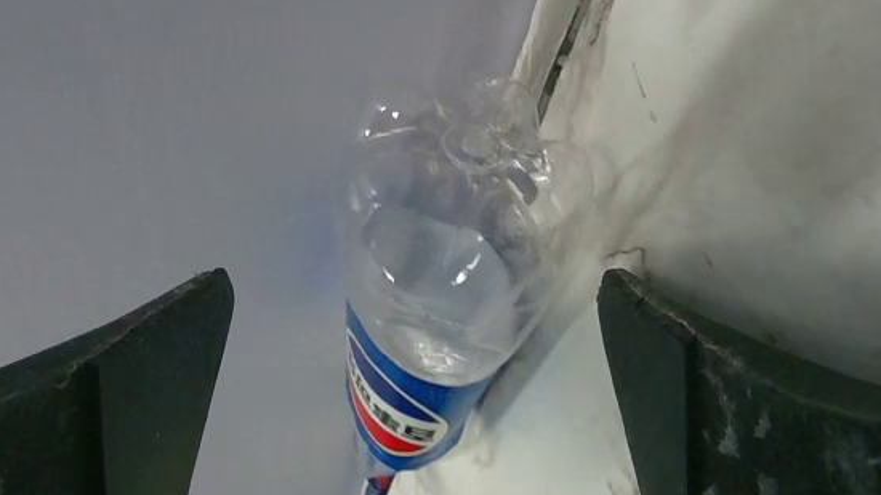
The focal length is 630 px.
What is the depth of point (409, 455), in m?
0.210
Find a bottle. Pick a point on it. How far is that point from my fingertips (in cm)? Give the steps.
Where the fingertips would meet: pixel (412, 287), depth ≈ 14.9 cm
Bottle: pixel (458, 209), depth ≈ 17.9 cm
Ahead = object depth - fingertip depth = 17.9 - 14.9 = 3.0 cm
Right of the fingertips ≈ 1.2 cm
Down from the fingertips ≈ -1.8 cm
Distance = √(ahead² + right² + down²) = √(3.0² + 1.2² + (-1.8)²) = 3.7 cm
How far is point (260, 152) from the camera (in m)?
0.185
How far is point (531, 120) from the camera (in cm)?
17.6
